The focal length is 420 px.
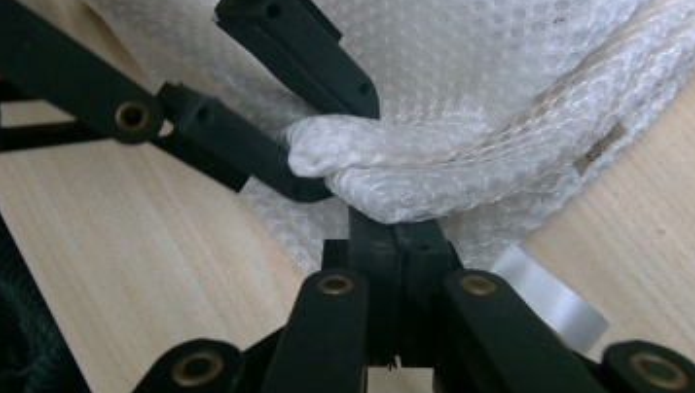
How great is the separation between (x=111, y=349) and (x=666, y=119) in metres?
0.17

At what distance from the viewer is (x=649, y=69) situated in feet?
0.31

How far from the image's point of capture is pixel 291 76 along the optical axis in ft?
0.29

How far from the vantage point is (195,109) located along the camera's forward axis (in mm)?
74

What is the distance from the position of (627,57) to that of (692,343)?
70mm

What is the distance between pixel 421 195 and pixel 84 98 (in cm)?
5.6

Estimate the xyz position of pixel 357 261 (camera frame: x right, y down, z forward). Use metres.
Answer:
(0.001, 0.010, 0.064)

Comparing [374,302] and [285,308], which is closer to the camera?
[374,302]

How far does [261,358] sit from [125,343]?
0.09m

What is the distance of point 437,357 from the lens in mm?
65

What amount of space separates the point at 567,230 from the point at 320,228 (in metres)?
0.06

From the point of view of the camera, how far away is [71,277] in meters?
0.13

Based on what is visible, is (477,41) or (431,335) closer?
(431,335)

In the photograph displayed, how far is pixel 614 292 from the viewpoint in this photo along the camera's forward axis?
10.6 cm

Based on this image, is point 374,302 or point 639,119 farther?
point 639,119

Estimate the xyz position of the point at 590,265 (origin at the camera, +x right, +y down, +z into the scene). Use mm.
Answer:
(62, 18, 108)

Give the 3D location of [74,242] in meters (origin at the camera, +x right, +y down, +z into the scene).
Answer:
(-0.084, 0.014, 0.130)

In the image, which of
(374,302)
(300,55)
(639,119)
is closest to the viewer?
(374,302)

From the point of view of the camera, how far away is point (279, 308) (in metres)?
0.12

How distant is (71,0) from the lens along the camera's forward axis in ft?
0.47

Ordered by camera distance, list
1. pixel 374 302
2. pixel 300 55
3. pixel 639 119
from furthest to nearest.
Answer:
pixel 639 119 > pixel 300 55 > pixel 374 302

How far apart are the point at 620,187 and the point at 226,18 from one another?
0.338 ft

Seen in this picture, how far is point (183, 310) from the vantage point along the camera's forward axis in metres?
0.12
